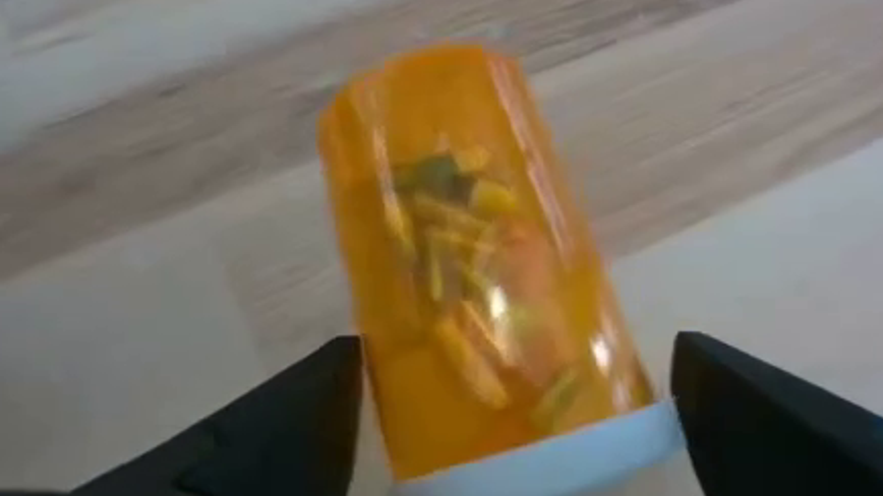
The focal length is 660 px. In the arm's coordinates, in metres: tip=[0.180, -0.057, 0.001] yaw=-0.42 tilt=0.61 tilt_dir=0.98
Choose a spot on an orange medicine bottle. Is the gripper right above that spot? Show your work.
Orange medicine bottle: at (481, 285)
Where the gripper would land: (517, 365)
Gap right in the picture ≈ -0.009 m
Gap up in the picture ≈ 0.010 m
Picture right, in the arm's axes = (cos(yaw), sin(yaw)) = (cos(-0.42), sin(-0.42)) = (0.913, -0.408)
Picture up, in the arm's axes = (-sin(yaw), cos(yaw)) = (0.408, 0.913)
Move = gap right × picture right + gap up × picture up = -0.009 × (0.913, -0.408) + 0.010 × (0.408, 0.913) = (-0.004, 0.013) m
Target = tip + move = (0.180, -0.057) + (-0.004, 0.013) = (0.176, -0.044) m
Length of the move = √((-0.004)² + 0.013²) = 0.014 m
Lined up (within 0.02 m)? 0.014 < 0.02, so yes
